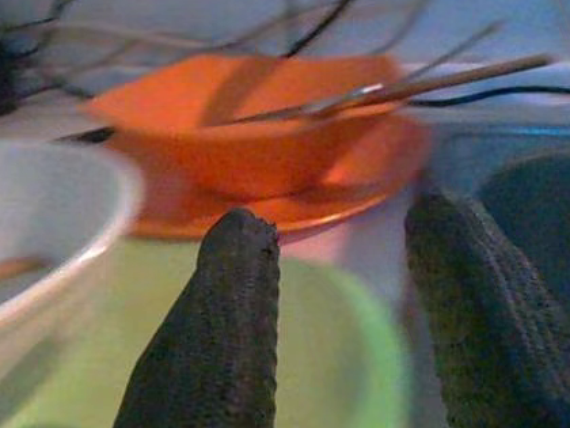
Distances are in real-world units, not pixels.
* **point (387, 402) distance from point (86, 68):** 50 cm
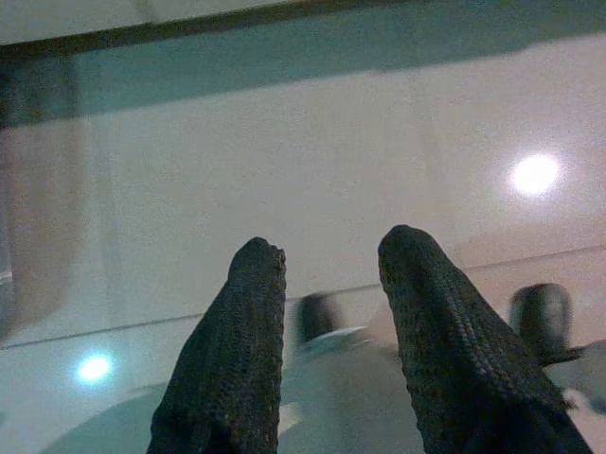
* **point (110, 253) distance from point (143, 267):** 7 cm
